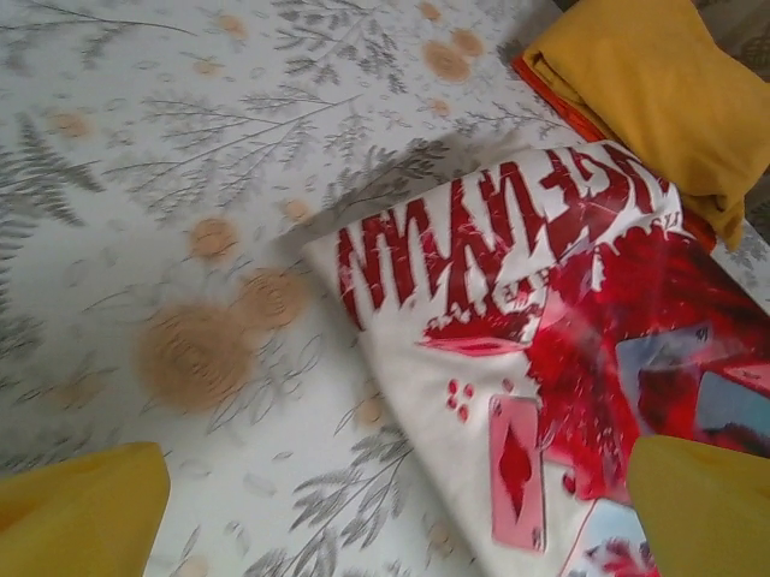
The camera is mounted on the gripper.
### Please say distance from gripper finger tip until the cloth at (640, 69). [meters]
0.395 m

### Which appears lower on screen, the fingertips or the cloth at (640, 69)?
the fingertips

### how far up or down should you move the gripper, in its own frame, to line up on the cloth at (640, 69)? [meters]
up 0.069 m

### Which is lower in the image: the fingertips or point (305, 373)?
the fingertips

